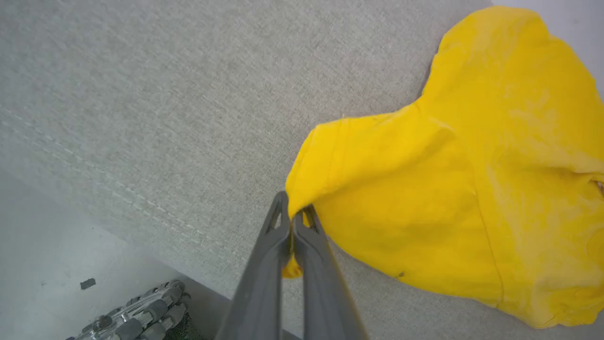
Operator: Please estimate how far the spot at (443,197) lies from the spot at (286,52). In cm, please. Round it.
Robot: 15 cm
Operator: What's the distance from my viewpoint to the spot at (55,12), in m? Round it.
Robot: 0.12 m
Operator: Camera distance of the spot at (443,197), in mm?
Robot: 163 mm
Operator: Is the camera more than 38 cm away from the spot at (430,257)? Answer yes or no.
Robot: no
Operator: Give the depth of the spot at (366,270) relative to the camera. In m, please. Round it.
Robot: 0.16 m
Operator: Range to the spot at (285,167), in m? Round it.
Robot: 0.14 m
